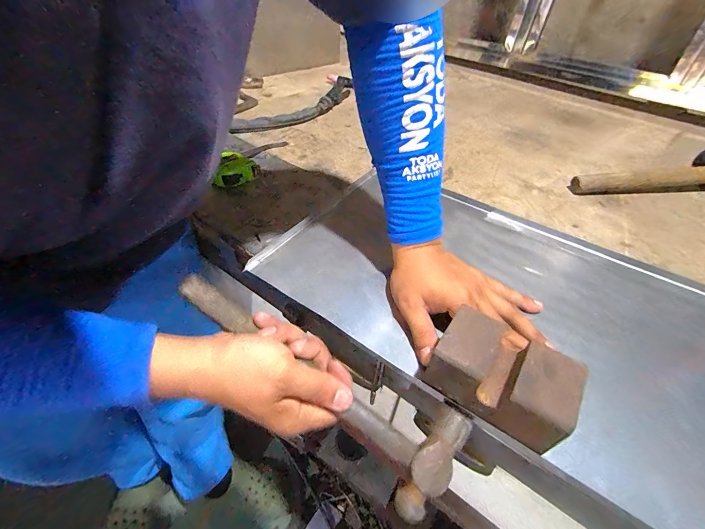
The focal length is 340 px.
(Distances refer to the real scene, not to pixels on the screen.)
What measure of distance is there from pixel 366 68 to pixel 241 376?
29.2 centimetres

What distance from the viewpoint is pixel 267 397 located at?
0.25m

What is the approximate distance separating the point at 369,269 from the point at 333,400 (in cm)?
18.4

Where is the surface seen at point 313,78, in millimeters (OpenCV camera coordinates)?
(-111, -520, 938)

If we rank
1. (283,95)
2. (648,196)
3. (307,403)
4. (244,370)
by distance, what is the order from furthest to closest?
(283,95) > (648,196) > (307,403) > (244,370)

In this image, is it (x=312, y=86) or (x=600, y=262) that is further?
(x=312, y=86)

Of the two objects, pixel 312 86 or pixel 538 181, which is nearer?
pixel 538 181

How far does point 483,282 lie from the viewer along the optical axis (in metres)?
0.37

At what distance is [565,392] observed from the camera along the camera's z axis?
254mm

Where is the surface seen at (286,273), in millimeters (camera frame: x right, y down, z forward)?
(-81, 10, 414)

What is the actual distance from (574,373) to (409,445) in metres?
0.14

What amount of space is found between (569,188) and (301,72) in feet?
2.42

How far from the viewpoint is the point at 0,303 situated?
0.35 meters

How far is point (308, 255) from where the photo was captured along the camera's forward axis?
17.27 inches

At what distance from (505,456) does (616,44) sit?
1813mm

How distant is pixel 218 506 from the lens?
871mm

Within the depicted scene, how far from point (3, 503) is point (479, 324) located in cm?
188.1

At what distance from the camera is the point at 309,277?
16.20 inches

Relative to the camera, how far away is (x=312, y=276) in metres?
0.41

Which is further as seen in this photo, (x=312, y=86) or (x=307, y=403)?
(x=312, y=86)

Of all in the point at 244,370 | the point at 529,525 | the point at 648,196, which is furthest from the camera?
the point at 648,196

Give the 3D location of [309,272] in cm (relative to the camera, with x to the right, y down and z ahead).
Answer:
(-5.4, 1.0, 41.8)

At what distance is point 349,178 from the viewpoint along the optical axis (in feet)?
1.87
